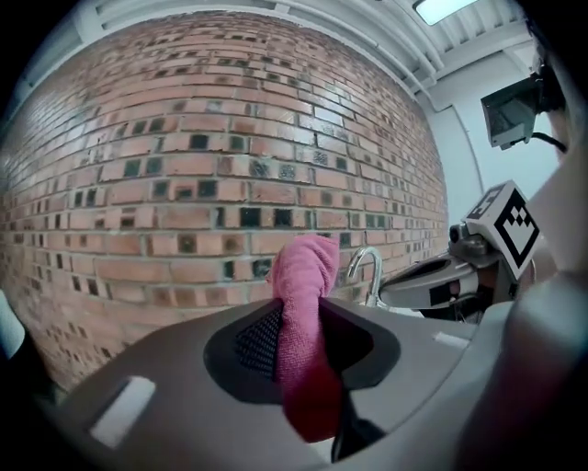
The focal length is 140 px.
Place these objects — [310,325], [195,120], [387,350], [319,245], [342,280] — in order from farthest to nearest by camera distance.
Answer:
1. [342,280]
2. [195,120]
3. [319,245]
4. [310,325]
5. [387,350]

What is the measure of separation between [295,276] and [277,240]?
24.0cm

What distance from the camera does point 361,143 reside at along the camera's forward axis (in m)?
0.44

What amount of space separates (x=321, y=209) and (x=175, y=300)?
1.434ft

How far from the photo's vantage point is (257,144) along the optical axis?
1.008 feet

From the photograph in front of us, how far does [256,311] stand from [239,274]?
254 millimetres

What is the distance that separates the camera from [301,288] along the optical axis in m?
0.09

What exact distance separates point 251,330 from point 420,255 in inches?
36.84

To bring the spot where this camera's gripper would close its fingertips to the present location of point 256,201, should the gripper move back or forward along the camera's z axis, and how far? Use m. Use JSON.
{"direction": "forward", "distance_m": 0.201}

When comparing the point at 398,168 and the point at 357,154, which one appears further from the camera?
the point at 398,168

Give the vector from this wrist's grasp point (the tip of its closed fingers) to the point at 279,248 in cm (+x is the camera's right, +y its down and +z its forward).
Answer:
(-4.8, -1.6, 22.6)

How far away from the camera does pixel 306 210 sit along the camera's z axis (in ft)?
1.18

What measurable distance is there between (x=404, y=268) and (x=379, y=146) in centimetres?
57.2

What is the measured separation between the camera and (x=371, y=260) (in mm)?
462

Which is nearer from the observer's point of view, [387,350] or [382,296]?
[387,350]

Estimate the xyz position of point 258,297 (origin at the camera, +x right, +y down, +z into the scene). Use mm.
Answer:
(-92, 158, 318)

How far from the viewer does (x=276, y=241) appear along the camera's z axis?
33.2 cm

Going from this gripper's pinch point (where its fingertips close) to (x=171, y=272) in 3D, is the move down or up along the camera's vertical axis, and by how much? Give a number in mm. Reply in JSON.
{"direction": "down", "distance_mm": 35}

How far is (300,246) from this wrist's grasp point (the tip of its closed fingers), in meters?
0.04

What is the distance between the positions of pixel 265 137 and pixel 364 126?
43.2 cm

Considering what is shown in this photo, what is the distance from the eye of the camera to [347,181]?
413mm

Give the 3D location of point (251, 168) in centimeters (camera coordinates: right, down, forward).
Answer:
(-10.7, -15.4, 30.4)

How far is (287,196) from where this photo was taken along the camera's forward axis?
0.34m

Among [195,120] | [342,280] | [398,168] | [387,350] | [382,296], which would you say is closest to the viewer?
[387,350]

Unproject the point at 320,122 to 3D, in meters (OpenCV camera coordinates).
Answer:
(0.077, -0.356, 0.374)

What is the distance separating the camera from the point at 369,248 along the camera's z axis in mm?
333

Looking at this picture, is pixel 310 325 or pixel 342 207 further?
pixel 342 207
